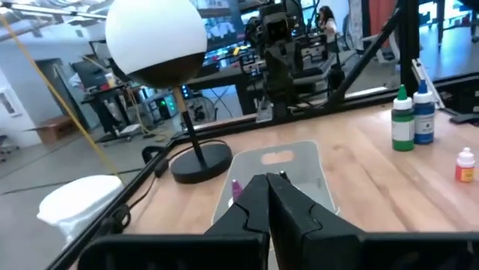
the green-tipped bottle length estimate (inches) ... 4.7
